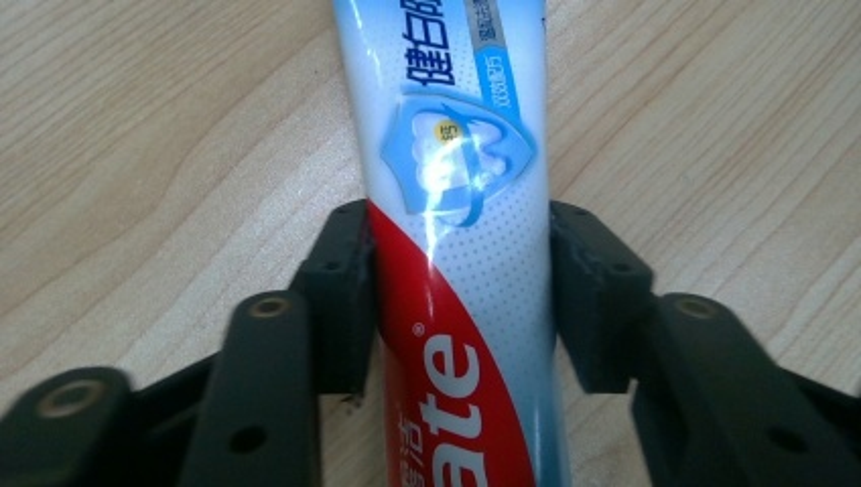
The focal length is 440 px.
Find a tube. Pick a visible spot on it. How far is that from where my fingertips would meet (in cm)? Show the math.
Where the fingertips would meet: at (469, 251), depth ≈ 11.2 cm
Tube: at (443, 55), depth ≈ 8.6 cm
Forward = object depth − fingertip depth = 8.6 − 11.2 = -2.6 cm
Right of the fingertips ≈ -0.7 cm
Down from the fingertips ≈ -3.9 cm
Distance = √(forward² + right² + down²) = √((-2.6)² + (-0.7)² + (-3.9)²) = 4.7 cm
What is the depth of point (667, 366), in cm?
6.2
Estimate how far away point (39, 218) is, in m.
0.11
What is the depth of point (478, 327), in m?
0.08
